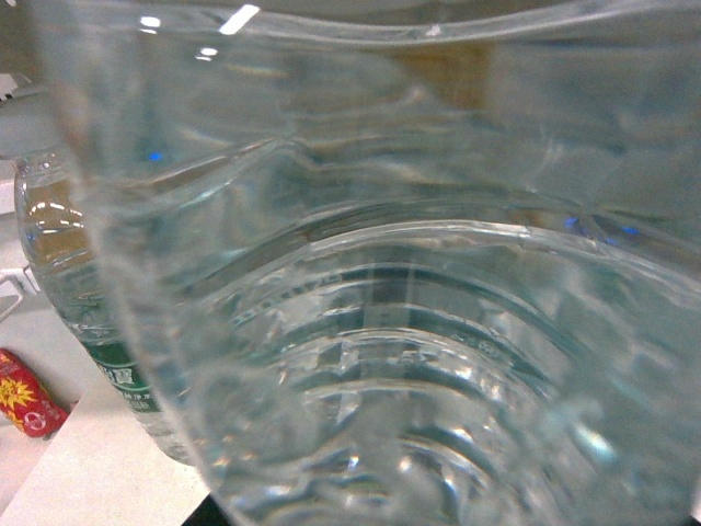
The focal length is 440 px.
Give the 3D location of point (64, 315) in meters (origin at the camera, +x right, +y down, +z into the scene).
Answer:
(-0.140, 0.021, 0.208)

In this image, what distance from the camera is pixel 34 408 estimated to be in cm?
62.6

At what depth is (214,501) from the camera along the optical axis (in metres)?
0.085

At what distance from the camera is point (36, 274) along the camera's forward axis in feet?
0.663

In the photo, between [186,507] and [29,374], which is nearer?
[186,507]

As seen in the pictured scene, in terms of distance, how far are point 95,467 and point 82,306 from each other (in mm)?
161

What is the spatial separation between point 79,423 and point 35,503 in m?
0.061

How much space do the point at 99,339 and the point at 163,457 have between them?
124mm

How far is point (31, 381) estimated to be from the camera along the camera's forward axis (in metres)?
0.614

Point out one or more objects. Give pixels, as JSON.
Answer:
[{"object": "water bottle", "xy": [416, 330]}]

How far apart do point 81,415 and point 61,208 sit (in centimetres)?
22.7

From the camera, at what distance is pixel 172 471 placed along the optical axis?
0.932ft

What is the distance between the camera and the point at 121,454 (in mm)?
304

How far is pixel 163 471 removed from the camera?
0.286 metres

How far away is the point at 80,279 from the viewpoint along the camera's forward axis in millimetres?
196

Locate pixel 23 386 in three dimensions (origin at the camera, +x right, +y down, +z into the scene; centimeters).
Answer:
(-47.0, 16.1, 61.4)
